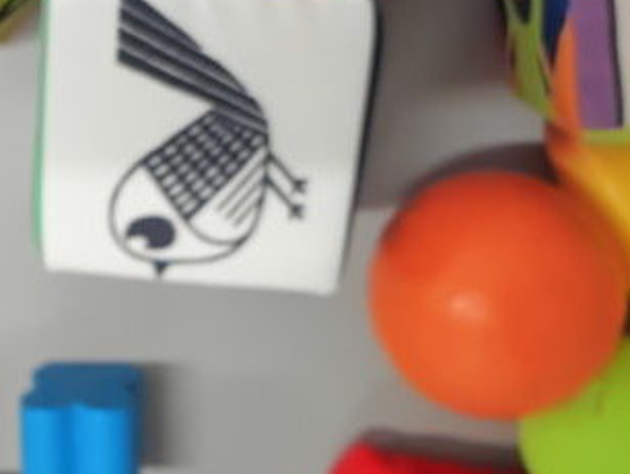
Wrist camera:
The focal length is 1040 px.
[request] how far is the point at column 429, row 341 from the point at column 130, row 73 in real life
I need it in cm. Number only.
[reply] 11.1
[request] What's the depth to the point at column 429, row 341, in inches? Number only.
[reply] 11.5
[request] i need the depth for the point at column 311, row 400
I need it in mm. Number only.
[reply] 361
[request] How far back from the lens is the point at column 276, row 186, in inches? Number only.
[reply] 10.1
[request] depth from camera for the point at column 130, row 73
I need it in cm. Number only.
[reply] 24.6
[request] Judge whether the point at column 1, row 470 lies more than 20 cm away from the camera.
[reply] Yes
